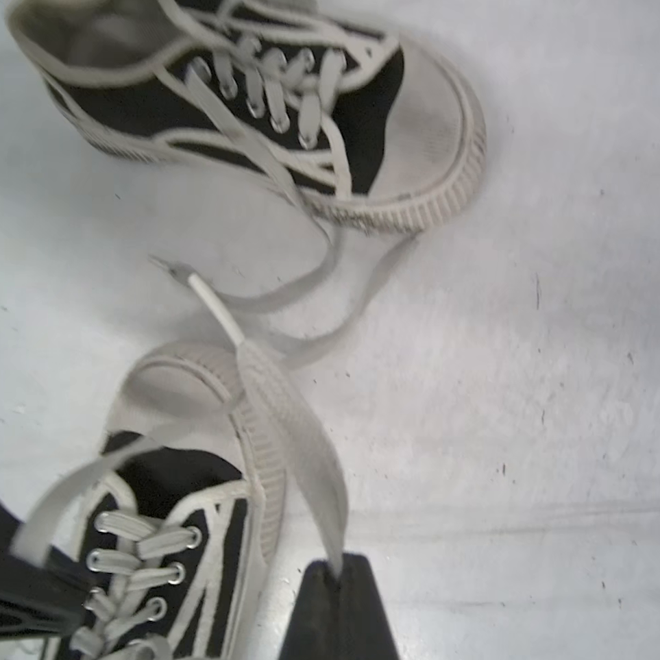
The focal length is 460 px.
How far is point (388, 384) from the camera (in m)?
0.247
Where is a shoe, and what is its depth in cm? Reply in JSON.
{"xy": [184, 73], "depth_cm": 21.6}
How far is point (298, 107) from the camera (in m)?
0.220
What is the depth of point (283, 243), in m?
0.266
